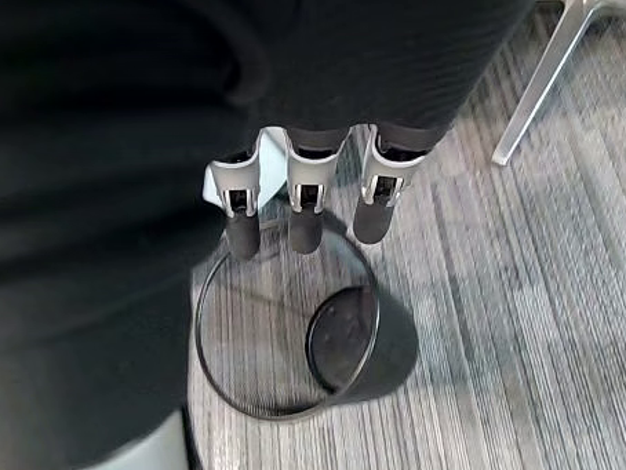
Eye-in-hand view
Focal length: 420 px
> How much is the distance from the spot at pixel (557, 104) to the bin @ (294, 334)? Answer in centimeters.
50.2 centimeters
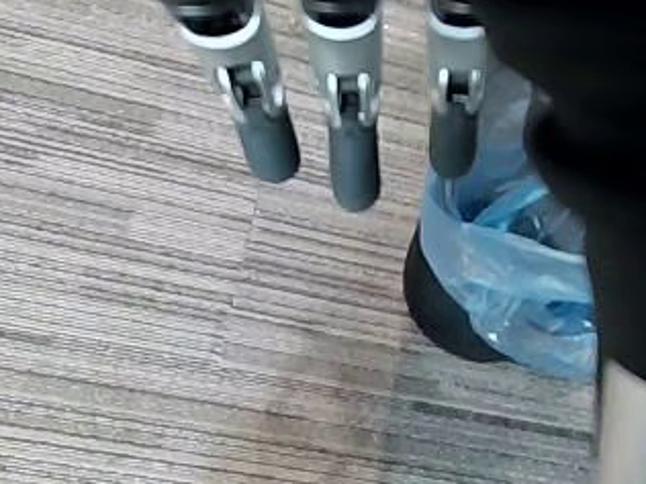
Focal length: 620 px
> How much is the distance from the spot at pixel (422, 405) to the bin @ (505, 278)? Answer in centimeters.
30.5 centimeters
